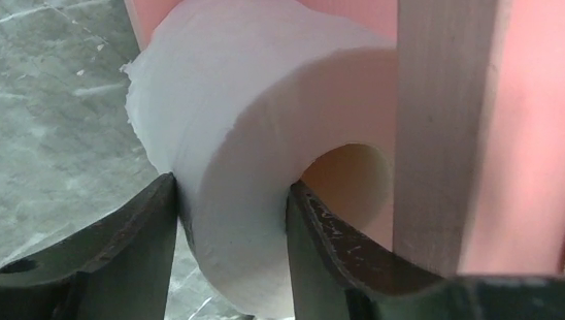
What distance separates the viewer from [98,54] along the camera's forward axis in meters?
0.212

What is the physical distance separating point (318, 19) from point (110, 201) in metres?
0.175

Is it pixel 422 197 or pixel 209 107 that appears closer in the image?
pixel 422 197

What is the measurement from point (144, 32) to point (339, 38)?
112 mm

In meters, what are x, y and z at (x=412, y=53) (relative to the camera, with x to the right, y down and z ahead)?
(0.020, -0.017, 0.070)

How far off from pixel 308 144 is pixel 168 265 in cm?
5.6

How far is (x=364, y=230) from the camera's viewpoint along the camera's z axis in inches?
6.44

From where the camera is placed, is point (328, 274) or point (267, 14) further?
point (267, 14)

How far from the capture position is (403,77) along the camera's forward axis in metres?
0.073

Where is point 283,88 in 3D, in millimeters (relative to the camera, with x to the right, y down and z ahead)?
(0, -19, 118)

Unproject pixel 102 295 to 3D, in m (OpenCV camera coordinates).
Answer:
(-0.031, 0.023, 0.075)

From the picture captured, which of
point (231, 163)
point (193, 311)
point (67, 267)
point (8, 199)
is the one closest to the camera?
point (67, 267)

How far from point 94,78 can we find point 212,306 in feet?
0.695

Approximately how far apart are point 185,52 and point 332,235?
0.083 metres

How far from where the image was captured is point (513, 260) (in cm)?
9.0

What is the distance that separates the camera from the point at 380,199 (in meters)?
0.157

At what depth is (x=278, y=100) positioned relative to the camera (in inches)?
4.69

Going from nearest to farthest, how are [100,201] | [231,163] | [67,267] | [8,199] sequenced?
[67,267]
[231,163]
[8,199]
[100,201]

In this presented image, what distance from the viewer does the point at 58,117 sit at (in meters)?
0.215

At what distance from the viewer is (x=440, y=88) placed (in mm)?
69

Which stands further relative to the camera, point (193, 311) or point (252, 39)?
point (193, 311)

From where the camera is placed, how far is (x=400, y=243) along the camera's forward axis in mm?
94

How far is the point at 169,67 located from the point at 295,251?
73mm
